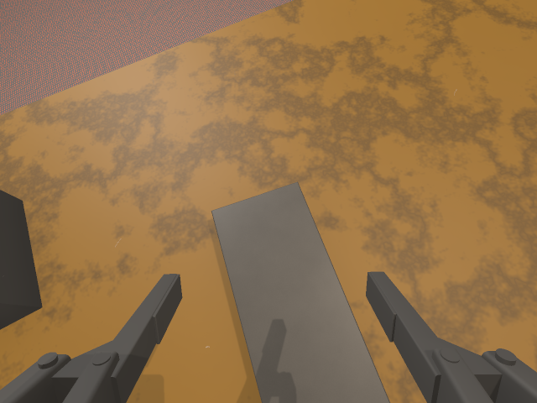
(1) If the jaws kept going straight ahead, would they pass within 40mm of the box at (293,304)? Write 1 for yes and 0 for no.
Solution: 0
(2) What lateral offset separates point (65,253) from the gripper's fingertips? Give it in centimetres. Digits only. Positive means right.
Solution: -20.7
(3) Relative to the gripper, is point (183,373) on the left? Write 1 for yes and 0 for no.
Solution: 1
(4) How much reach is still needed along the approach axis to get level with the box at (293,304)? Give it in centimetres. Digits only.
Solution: 9.0
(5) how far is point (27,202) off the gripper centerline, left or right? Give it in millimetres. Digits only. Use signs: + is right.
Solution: -269
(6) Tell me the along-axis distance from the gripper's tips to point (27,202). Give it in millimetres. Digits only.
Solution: 195
